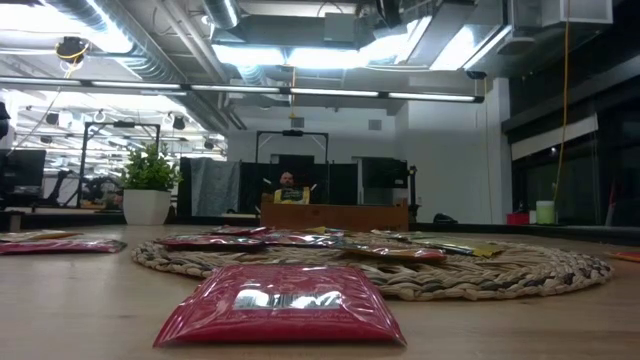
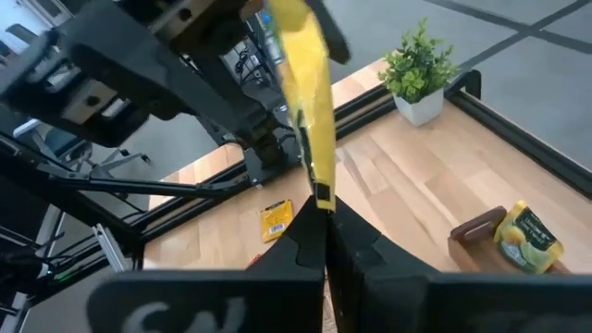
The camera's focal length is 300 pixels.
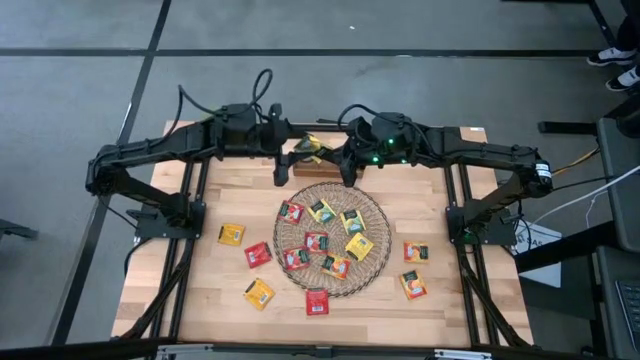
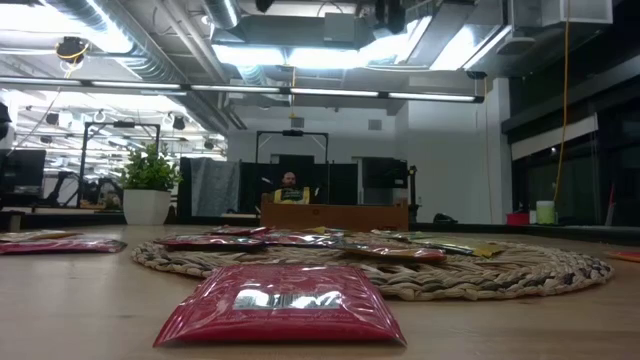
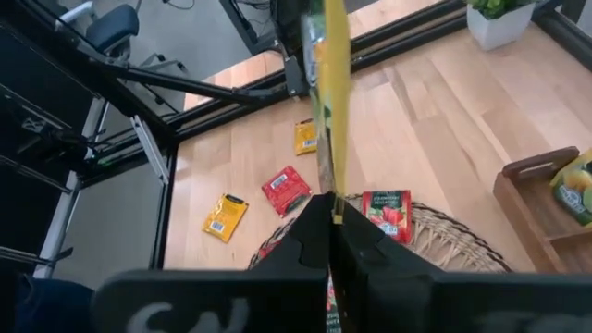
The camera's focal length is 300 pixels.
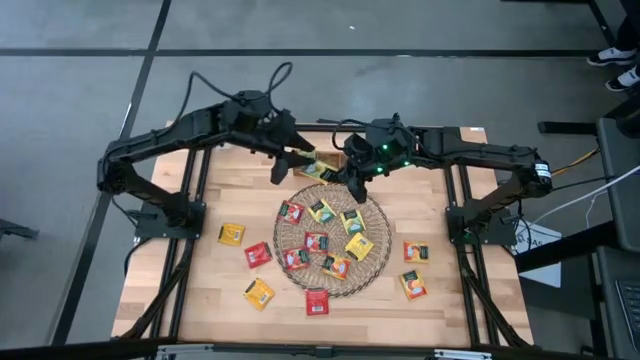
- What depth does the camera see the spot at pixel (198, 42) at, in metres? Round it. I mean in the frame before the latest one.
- The camera is 2.68 metres from the spot at pixel (198, 42).
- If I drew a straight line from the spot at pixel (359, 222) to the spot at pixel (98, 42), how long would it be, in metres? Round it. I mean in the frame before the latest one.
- About 2.75 metres.
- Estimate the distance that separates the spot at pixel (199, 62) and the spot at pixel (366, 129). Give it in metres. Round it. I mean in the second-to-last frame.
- roughly 2.32 metres
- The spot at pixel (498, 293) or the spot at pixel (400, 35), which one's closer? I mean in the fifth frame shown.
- Pretty sure it's the spot at pixel (498, 293).
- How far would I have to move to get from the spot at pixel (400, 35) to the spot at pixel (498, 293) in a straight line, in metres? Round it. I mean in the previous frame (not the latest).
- roughly 0.65 metres
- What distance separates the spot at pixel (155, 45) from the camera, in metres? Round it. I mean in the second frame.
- The camera is 0.12 metres from the spot at pixel (155, 45).
